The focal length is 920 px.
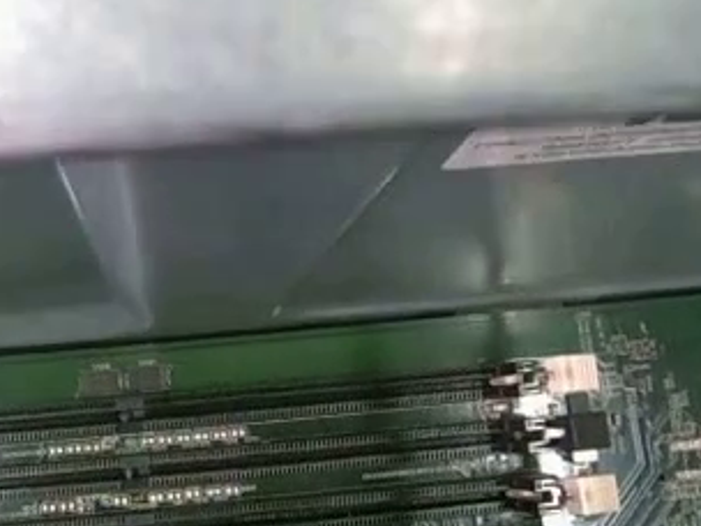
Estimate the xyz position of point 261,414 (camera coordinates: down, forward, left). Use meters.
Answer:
(0.029, 0.174, 0.017)

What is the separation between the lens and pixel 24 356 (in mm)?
168

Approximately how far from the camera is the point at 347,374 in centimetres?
17.8

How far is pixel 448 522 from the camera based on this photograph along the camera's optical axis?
17.7 centimetres

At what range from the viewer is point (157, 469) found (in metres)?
0.17

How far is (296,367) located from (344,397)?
0.01 meters

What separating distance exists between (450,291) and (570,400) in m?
0.03

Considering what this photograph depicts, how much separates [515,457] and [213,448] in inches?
2.23

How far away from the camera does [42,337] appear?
0.16 m

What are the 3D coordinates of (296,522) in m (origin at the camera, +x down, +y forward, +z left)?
(0.048, 0.172, 0.010)

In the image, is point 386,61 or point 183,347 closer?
point 386,61

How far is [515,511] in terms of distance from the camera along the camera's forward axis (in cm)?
17.8

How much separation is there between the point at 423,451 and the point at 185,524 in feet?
0.15

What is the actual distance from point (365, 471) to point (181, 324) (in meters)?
0.05

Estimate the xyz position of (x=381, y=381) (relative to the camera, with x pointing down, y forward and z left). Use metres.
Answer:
(0.023, 0.179, -0.005)

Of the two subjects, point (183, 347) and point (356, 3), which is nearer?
point (356, 3)

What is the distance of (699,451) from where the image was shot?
191 mm

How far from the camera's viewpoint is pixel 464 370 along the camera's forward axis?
182 millimetres

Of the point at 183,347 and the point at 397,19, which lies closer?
the point at 397,19

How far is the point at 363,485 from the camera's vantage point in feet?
0.57
